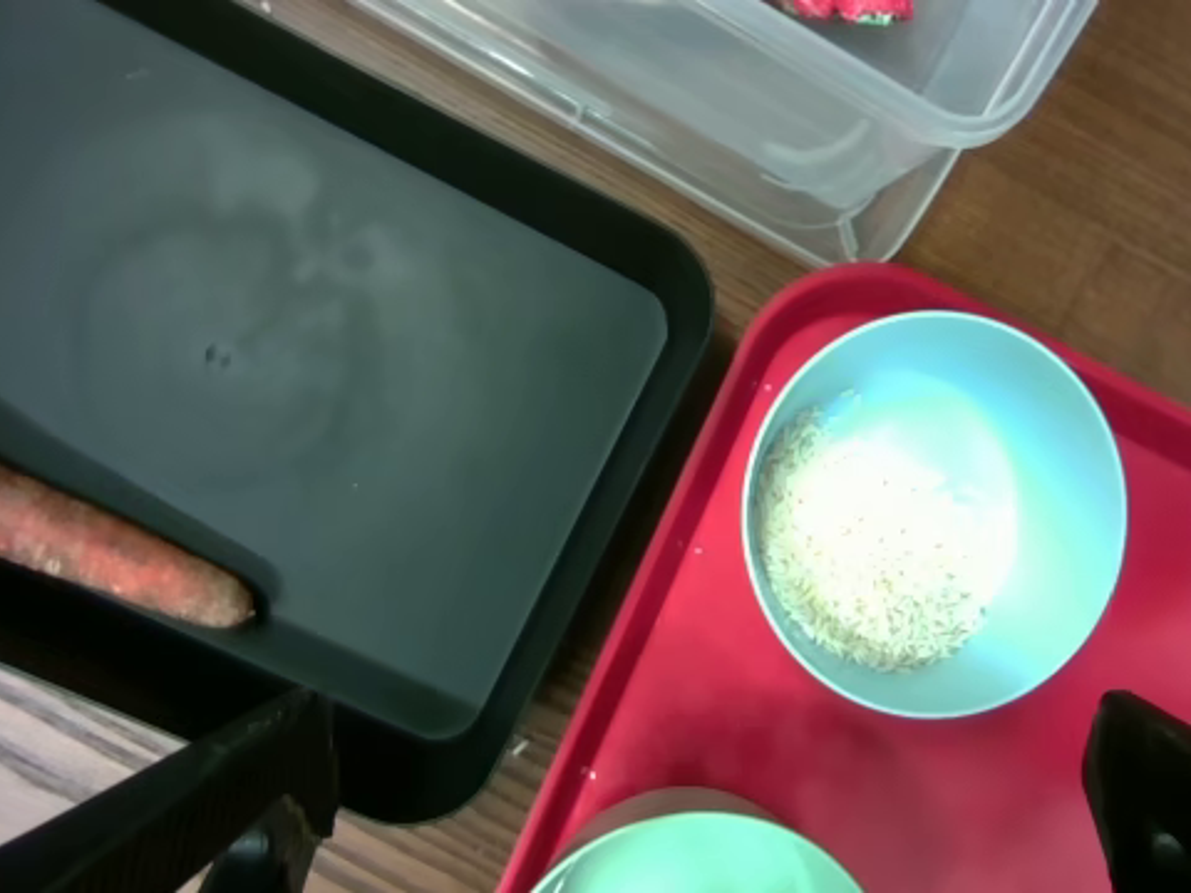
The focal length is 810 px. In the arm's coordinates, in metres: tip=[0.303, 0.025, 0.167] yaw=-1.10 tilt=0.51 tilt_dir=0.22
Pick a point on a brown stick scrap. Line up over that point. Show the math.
Brown stick scrap: pixel (73, 527)
Going straight down, the gripper lands at: (641, 571)
Gap right in the picture: about -0.164 m
Gap up in the picture: about 0.014 m
Picture right, in the arm's axes = (cos(yaw), sin(yaw)) = (cos(-1.10), sin(-1.10)) = (0.454, -0.891)
Picture up, in the arm's axes = (-sin(yaw), cos(yaw)) = (0.891, 0.454)
Move = gap right * picture right + gap up * picture up = -0.164 * (0.454, -0.891) + 0.014 * (0.891, 0.454) = (-0.062, 0.152) m
Goal = tip + move = (0.303, 0.025) + (-0.062, 0.152) = (0.241, 0.177) m
Length of the move = sqrt((-0.062)^2 + 0.152^2) = 0.164 m
Already lined up (within 0.02 m)? 0.164 >= 0.02, so no
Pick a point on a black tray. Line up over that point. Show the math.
Black tray: pixel (296, 323)
Going straight down, the gripper lands at: (641, 571)
Gap right in the picture: about -0.110 m
Gap up in the picture: about 0.077 m
Picture right, in the arm's axes = (cos(yaw), sin(yaw)) = (cos(-1.10), sin(-1.10)) = (0.454, -0.891)
Picture up, in the arm's axes = (-sin(yaw), cos(yaw)) = (0.891, 0.454)
Move = gap right * picture right + gap up * picture up = -0.110 * (0.454, -0.891) + 0.077 * (0.891, 0.454) = (0.019, 0.133) m
Goal = tip + move = (0.303, 0.025) + (0.019, 0.133) = (0.322, 0.158) m
Length of the move = sqrt(0.019^2 + 0.133^2) = 0.134 m
Already lined up (within 0.02 m)? 0.134 >= 0.02, so no
